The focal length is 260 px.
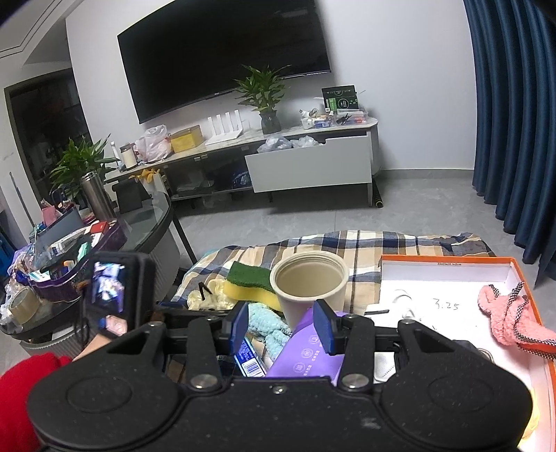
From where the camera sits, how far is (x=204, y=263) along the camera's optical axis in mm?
525

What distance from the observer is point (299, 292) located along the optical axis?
0.33 metres

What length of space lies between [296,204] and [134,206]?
0.98m

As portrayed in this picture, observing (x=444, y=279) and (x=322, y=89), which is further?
(x=322, y=89)

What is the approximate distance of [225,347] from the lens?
0.09 metres

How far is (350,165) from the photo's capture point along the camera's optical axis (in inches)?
45.52

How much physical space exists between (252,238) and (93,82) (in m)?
2.12

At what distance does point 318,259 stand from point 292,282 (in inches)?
1.69

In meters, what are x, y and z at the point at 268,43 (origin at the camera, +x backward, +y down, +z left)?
(-1.202, -1.184, 0.071)

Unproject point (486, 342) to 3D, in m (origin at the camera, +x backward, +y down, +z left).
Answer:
(-0.241, 0.129, -0.270)

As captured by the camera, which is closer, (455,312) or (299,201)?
(455,312)

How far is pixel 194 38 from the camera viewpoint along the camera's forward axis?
4.031 ft

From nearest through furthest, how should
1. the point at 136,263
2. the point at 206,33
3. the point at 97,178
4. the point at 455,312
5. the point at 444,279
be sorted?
the point at 136,263 < the point at 455,312 < the point at 444,279 < the point at 97,178 < the point at 206,33

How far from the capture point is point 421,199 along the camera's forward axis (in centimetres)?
134.7

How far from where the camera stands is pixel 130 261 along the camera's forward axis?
190 millimetres

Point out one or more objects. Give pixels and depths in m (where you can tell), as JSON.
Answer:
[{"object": "pink fuzzy cloth", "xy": [510, 320]}, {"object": "purple pack", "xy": [306, 355], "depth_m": 0.210}, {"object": "glass table", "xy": [145, 222]}, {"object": "TV cabinet", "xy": [306, 163], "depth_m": 1.200}, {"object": "beige paper cup", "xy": [309, 285], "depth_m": 0.331}, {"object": "small blue box", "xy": [247, 358], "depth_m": 0.268}]

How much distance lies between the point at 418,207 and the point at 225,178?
115.0 centimetres

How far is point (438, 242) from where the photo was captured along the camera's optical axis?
0.42 m
